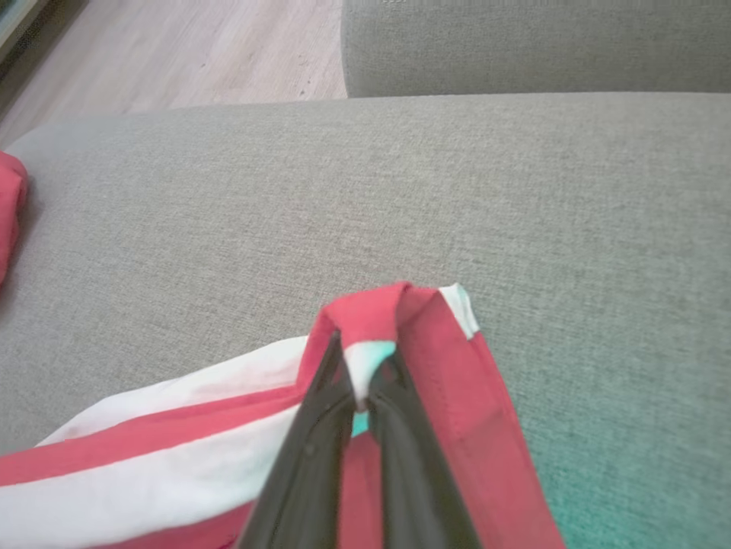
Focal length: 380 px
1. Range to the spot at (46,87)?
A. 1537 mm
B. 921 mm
A. 1537 mm
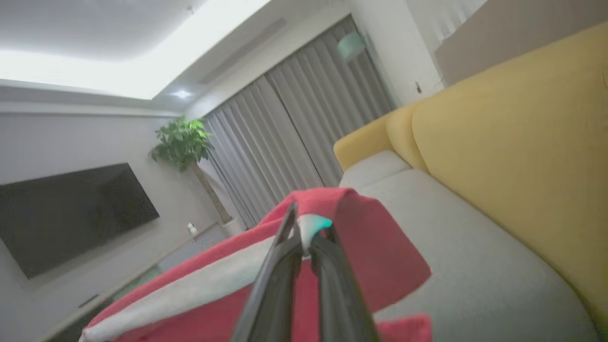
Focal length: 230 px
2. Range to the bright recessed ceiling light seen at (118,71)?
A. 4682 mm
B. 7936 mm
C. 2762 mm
C. 2762 mm
